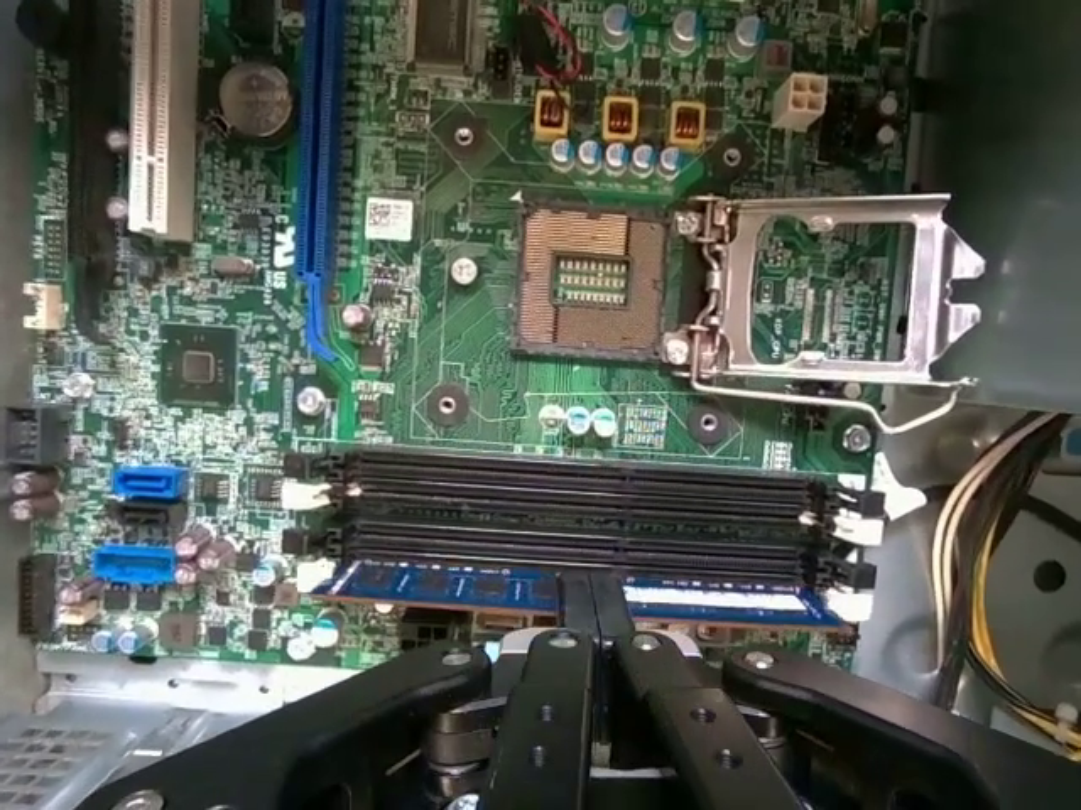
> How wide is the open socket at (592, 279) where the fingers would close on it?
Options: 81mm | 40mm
40mm
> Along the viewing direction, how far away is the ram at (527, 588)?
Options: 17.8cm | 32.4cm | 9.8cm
17.8cm
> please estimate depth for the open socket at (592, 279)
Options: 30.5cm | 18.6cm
18.6cm
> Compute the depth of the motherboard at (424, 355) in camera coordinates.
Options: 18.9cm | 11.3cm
18.9cm
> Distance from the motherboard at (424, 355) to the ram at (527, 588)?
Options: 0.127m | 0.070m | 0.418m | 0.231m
0.070m
